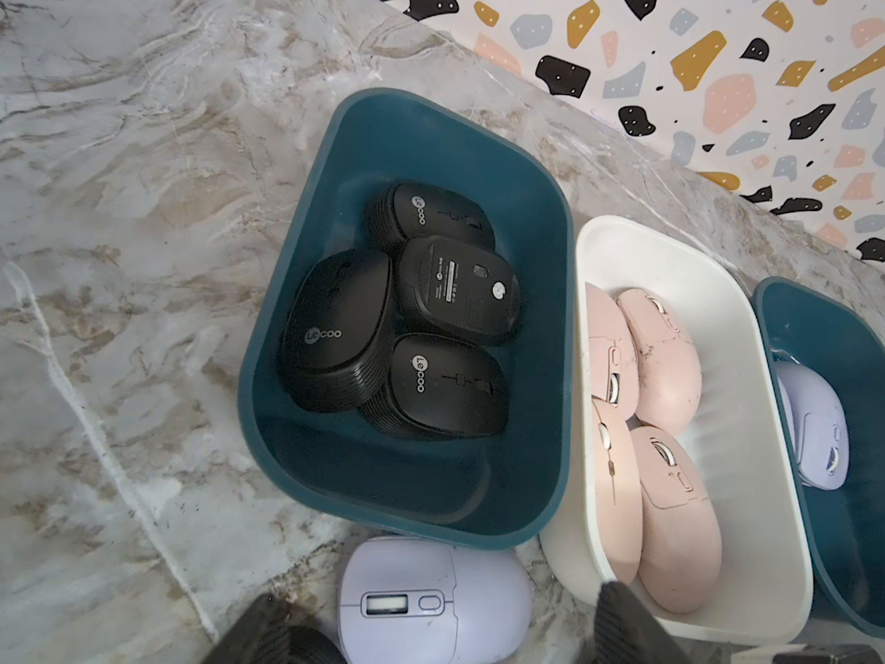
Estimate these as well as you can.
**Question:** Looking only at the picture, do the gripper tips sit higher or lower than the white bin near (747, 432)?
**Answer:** Lower.

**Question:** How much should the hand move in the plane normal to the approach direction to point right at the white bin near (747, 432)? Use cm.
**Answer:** Right: 22.1cm, down: 11.4cm.

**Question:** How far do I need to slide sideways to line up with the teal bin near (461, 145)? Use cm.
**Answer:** Right: 1.9cm.

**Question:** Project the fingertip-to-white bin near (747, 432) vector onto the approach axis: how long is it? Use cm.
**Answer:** 20.9cm.

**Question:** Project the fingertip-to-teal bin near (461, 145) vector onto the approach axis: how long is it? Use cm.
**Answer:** 28.1cm.

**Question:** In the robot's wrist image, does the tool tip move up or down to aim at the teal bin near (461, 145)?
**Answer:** Up.

